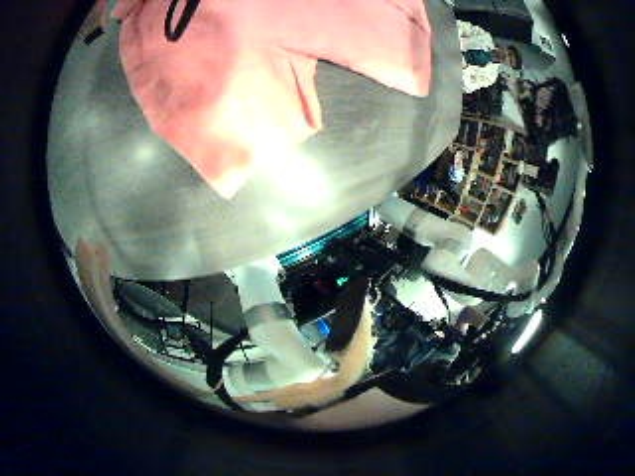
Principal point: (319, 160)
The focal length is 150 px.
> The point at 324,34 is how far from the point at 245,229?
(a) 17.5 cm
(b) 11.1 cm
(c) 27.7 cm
(c)
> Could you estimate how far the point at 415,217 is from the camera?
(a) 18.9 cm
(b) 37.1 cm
(b)
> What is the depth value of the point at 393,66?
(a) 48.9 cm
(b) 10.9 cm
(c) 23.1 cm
(c)
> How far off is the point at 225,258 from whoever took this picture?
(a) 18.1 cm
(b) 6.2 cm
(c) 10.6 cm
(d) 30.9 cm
(a)
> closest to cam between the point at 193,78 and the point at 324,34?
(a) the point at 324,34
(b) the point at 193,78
(b)
